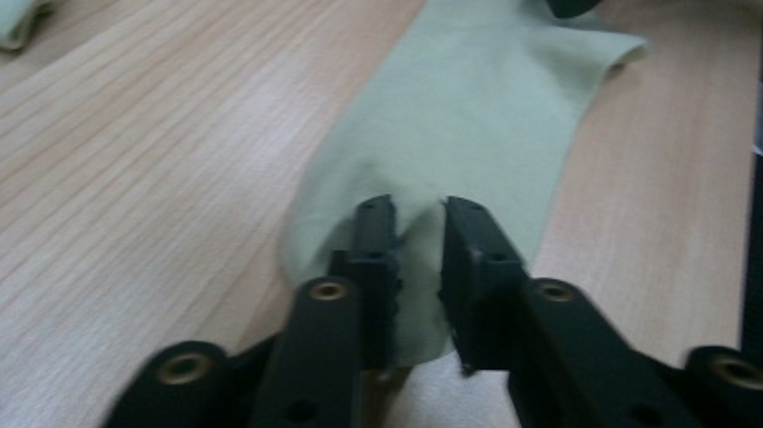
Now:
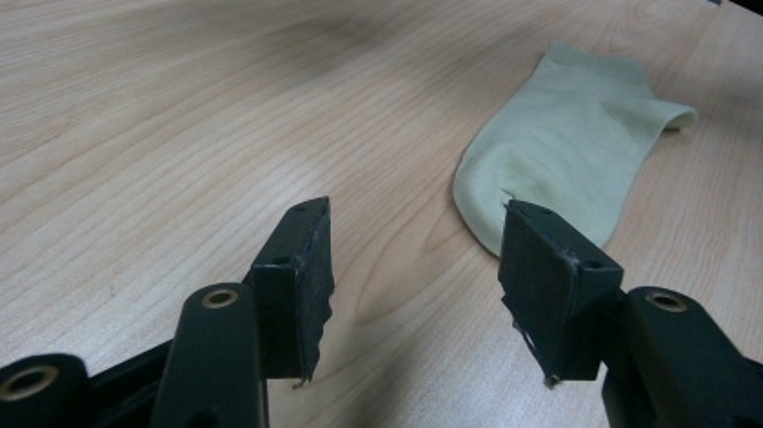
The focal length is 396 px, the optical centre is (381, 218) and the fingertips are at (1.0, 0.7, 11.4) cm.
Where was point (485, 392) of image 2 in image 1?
out of view
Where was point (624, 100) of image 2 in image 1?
[552, 34]
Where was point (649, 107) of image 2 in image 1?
[586, 45]
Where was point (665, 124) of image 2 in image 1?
[607, 67]
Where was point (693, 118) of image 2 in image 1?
[643, 54]
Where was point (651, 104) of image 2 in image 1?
[589, 39]
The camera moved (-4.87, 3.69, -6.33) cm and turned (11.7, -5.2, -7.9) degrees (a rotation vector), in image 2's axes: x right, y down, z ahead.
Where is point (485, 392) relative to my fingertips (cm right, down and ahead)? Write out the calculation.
Match in image 1: out of view, so can't triangulate
Depth by eye ≈ 12.3 cm
Right of the camera = (x - centre x) · depth / focal length = (485 - 381) · 12.3 / 396 = 3.2 cm
Down from the camera = (y - centre y) · depth / focal length = (392 - 218) · 12.3 / 396 = 5.4 cm
Offset = (right, down, depth) - fingertips = (3.2, 5.4, 12.3) - (1.0, 0.7, 11.4) = (2.2, 4.7, 0.9) cm
Would the fingertips close on that exact spot? no
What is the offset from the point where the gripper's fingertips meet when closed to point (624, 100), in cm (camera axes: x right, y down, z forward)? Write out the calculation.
Match in image 1: (552, 34)
Lens distortion: small
Corrected for the turn = (552, 34) rotated by (-11.7, 5.2, 7.9) degrees = (602, 145)
Parallax in y = 145 - 100 = 45 px
Pixels from centre = 145 - 218 = -73 px
Depth = (focal length · move down - pixels from centre · move ahead) / parallax = (396 · 3.69 - (-73) · (-6.33)) / 45 = (1461.24 - 462.09) / 45 = 999.15 / 45 = 22.2 cm
Right of the camera = (x - centre x) · depth / focal length = (624 - 381) · 22.2 / 396 = 13.6 cm
Down from the camera = (y - centre y) · depth / focal length = (100 - 218) · 22.2 / 396 = -6.6 cm
Offset = (right, down, depth) - fingertips = (13.6, -6.6, 22.2) - (1.0, 0.7, 11.4) = (12.6, -7.3, 10.8) cm
Would the fingertips close on that exact spot? no
